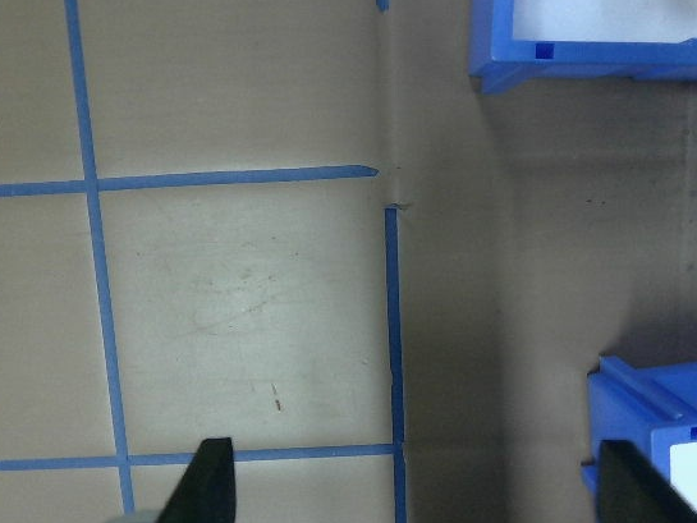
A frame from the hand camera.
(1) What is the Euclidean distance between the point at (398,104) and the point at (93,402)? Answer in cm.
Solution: 35.6
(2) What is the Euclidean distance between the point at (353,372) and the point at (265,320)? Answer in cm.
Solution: 8.6
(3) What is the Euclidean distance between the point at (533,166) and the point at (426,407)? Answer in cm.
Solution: 21.7
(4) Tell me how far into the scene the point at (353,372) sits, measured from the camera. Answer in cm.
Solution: 49.8
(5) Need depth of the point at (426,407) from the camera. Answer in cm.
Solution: 50.1
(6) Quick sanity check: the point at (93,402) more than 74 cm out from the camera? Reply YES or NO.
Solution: NO
